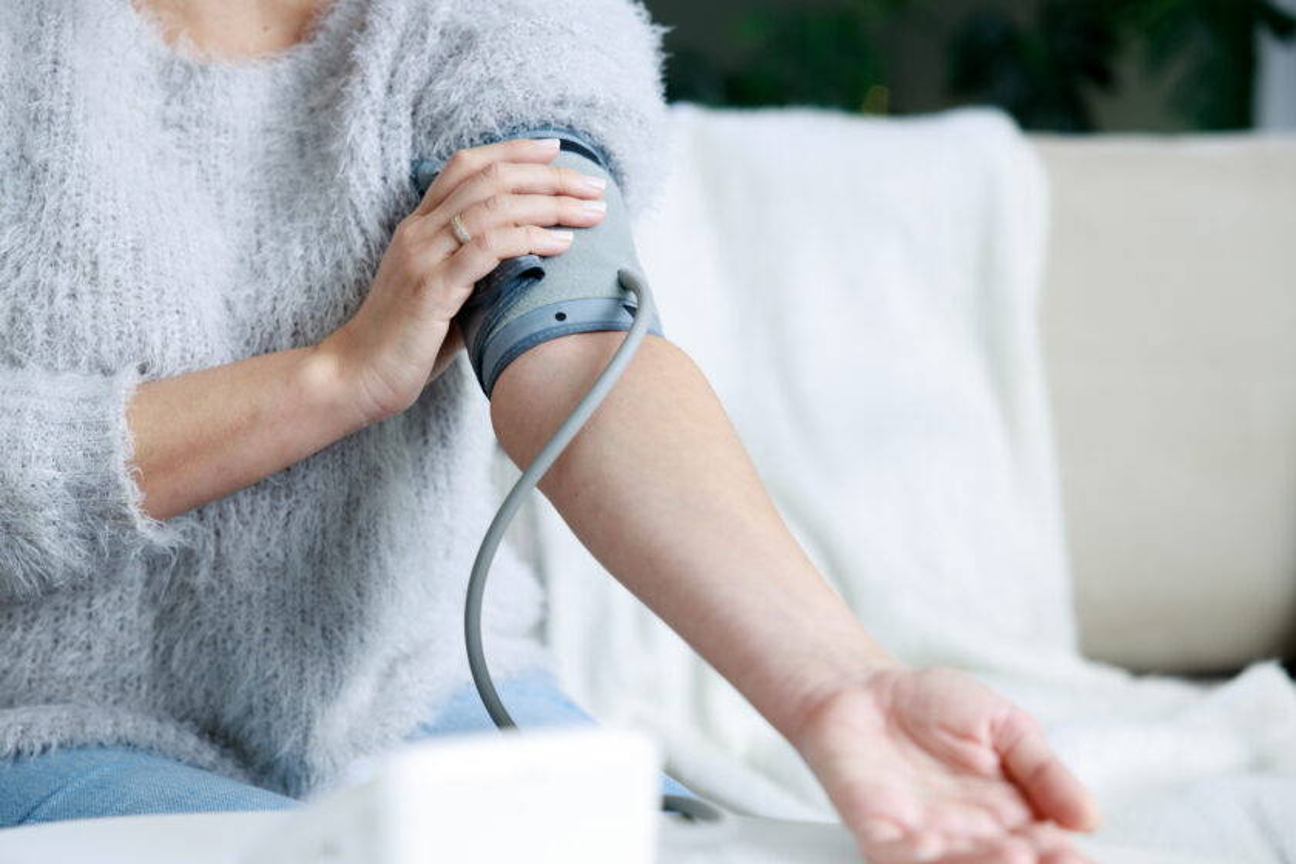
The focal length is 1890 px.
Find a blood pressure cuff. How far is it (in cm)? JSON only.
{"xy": [556, 278], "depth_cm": 93.4}
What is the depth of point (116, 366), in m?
1.001
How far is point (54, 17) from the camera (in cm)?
102.1
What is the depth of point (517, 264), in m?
0.932
